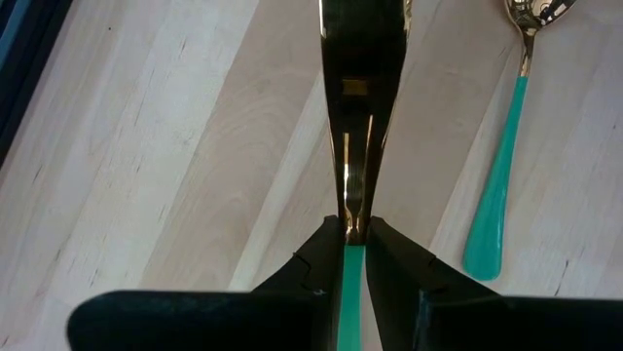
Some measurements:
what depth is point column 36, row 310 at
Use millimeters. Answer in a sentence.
The range from the camera to point column 36, row 310 is 178 mm.
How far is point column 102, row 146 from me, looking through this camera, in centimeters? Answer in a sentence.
In this image, the depth of point column 102, row 146 is roughly 17.9 cm.
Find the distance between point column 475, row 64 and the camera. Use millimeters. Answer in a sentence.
Along the camera's viewing axis, point column 475, row 64 is 176 mm out.
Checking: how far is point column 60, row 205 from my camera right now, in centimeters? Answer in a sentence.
Relative to the camera, point column 60, row 205 sits at a depth of 17.9 cm.
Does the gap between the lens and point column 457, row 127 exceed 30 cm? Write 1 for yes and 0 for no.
0
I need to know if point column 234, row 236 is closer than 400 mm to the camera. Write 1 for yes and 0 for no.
1
